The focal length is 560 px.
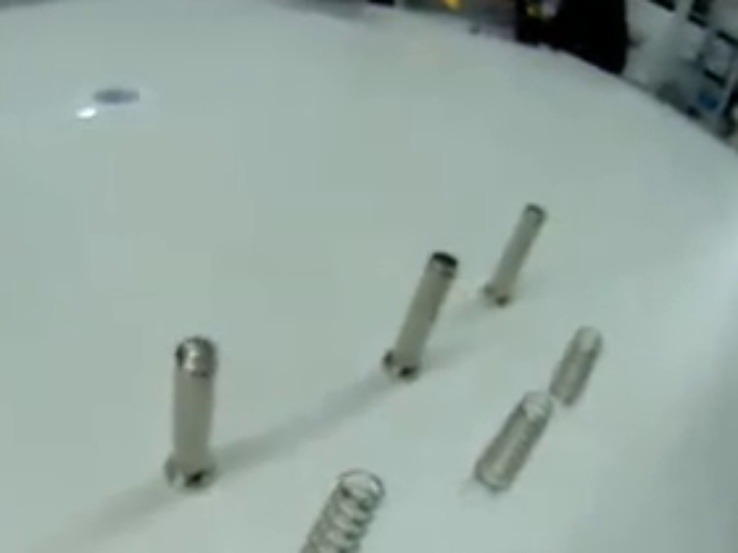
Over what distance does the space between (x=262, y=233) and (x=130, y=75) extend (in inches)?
11.98

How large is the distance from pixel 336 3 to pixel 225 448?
976mm

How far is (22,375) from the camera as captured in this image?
0.184 m

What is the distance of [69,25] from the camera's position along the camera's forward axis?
641 mm

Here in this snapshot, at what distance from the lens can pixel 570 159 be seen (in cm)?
58.9

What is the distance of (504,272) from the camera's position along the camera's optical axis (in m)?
0.296

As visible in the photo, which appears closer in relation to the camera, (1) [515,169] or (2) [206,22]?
(1) [515,169]

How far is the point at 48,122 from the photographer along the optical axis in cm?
36.8

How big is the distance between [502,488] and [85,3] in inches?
37.89

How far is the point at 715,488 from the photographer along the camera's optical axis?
9.31 inches

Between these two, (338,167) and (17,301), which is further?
(338,167)

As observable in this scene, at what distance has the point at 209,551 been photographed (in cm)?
15.2

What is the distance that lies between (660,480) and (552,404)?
6.9cm

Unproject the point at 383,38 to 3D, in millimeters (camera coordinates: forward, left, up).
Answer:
(886, -35, 403)

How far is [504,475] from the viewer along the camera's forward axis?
0.206 m

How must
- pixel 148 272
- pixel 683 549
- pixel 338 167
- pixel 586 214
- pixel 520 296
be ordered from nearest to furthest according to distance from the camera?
pixel 683 549
pixel 148 272
pixel 520 296
pixel 338 167
pixel 586 214

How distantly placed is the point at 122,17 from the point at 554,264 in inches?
27.70

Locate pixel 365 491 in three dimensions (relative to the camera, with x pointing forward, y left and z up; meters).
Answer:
(0.185, 0.000, -0.074)

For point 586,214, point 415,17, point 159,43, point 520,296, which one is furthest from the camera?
point 415,17

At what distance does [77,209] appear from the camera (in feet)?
0.924

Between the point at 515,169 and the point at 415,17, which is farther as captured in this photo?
the point at 415,17

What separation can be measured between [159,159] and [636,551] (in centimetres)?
34.8

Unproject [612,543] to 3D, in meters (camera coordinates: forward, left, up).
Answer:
(0.194, -0.103, -0.102)
